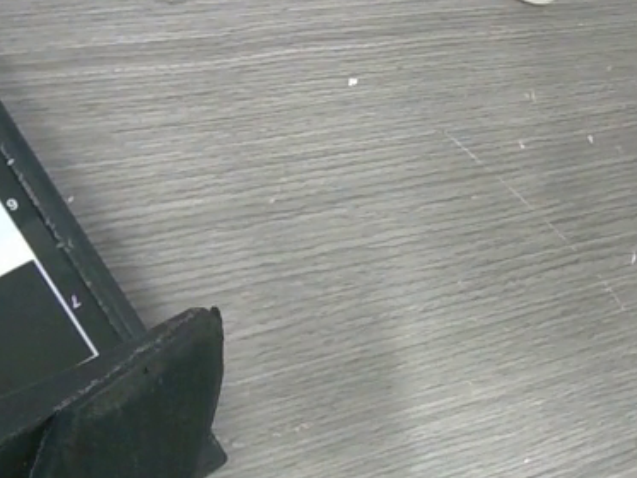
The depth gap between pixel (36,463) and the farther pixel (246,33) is 20.0 cm.
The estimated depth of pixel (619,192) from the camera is 30.9 cm.
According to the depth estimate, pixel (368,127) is 29.3 cm from the camera.
